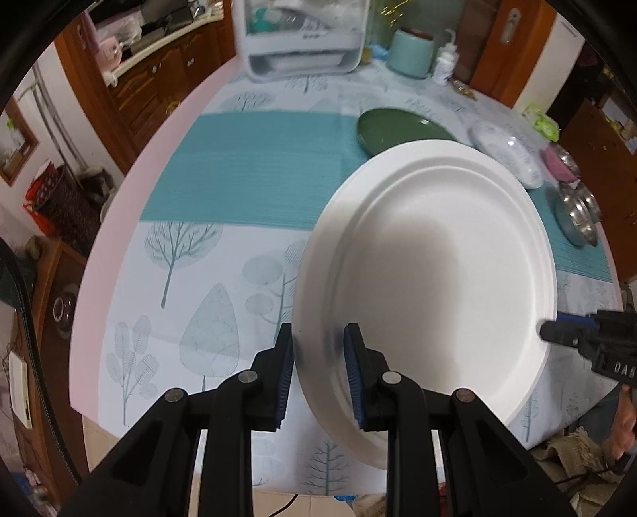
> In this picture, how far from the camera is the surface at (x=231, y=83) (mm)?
approximately 381 millimetres
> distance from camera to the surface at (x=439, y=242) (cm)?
approximately 13.9 centimetres
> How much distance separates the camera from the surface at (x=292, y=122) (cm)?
approximately 31.9 centimetres
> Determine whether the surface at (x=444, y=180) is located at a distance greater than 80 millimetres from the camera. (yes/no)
yes
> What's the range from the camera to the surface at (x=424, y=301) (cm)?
approximately 13.8 centimetres
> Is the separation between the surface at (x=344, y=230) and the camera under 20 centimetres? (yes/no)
yes
